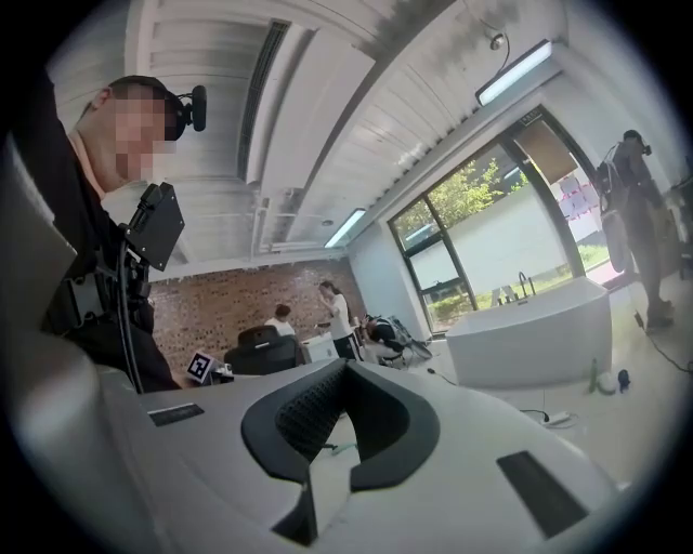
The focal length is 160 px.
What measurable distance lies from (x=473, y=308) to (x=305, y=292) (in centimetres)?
512.0

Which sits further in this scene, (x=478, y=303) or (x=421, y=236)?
(x=421, y=236)

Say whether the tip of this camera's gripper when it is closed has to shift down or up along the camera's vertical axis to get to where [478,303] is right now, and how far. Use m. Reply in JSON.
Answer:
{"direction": "down", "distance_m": 0.773}

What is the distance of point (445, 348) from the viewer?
11.701ft

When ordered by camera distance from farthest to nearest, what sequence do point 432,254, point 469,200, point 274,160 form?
point 432,254 → point 469,200 → point 274,160

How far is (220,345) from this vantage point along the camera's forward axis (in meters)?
3.674

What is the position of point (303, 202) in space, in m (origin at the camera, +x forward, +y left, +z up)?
(3.575, 0.835, 1.614)

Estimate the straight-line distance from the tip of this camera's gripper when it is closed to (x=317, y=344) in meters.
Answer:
5.043

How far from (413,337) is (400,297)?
1.386 meters

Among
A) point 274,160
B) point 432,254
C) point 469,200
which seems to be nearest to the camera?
point 274,160

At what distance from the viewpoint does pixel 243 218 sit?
12.037 ft

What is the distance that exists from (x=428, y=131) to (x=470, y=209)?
215.4cm

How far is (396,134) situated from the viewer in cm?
267.9

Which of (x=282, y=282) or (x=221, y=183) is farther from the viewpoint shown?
(x=282, y=282)

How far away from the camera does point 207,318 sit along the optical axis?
374.5 centimetres

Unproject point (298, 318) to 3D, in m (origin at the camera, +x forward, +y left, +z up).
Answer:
(5.064, 1.337, -1.512)

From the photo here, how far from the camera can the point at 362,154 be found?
119.37 inches

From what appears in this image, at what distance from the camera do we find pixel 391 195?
445.8 centimetres

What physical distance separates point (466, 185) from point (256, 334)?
17.659 ft

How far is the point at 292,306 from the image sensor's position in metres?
5.134

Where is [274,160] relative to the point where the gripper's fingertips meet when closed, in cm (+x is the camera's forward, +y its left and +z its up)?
(197.9, 97.7, 174.2)

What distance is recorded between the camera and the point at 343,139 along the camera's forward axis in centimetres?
228.5

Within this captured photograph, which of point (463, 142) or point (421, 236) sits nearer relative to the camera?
point (463, 142)

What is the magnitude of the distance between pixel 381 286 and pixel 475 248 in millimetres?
3204

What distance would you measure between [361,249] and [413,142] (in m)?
3.999

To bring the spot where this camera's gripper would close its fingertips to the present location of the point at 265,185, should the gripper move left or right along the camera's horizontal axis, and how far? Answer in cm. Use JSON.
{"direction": "left", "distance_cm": 126.2}

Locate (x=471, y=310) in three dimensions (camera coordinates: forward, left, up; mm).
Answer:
(3624, -3555, -1025)
